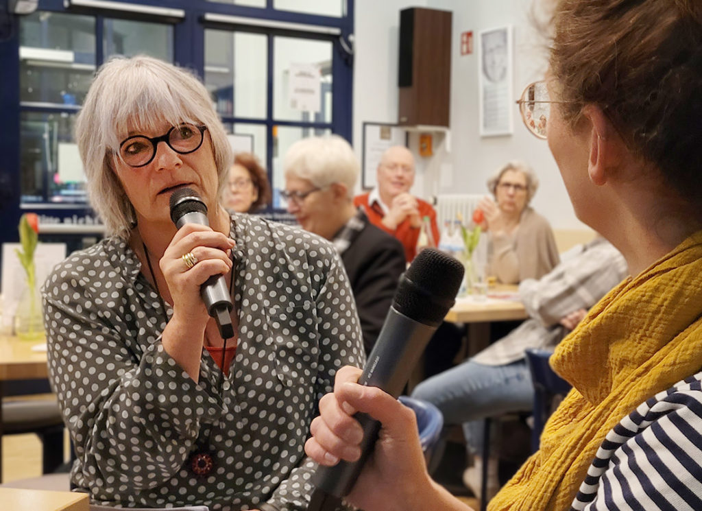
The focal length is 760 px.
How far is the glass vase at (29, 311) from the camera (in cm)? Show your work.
Endpoints: (28, 285), (34, 339)
True size ≈ 18.7 cm
Size in pixels = √((34 - 28)² + (339 - 285)²) = 54 px
Depth = focal length · true size / size in pixels = 760 · 18.7 / 54 = 263.2 cm
